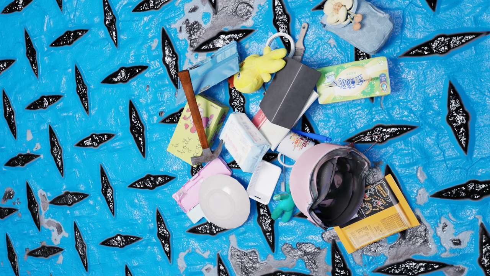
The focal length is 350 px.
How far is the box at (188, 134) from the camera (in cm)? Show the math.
Endpoints: (211, 98), (181, 159)
Real size ≈ 22.3 cm
Apparent size = √((211 - 181)² + (159 - 98)²) = 68 px
Depth = focal length × real size / apparent size = 350 × 22.3 / 68 = 114.8 cm
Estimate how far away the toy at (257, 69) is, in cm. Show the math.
Endpoints: (238, 91), (283, 48)
Real size ≈ 18.4 cm
Apparent size = √((283 - 238)² + (91 - 48)²) = 62 px
Depth = focal length × real size / apparent size = 350 × 18.4 / 62 = 103.9 cm
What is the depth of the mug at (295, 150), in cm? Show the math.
Endpoints: (280, 163), (306, 138)
Real size ≈ 10.9 cm
Apparent size = √((306 - 280)² + (163 - 138)²) = 36 px
Depth = focal length × real size / apparent size = 350 × 10.9 / 36 = 106.0 cm
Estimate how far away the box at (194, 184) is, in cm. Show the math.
Endpoints: (183, 210), (230, 168)
Real size ≈ 21.3 cm
Apparent size = √((230 - 183)² + (210 - 168)²) = 63 px
Depth = focal length × real size / apparent size = 350 × 21.3 / 63 = 118.3 cm
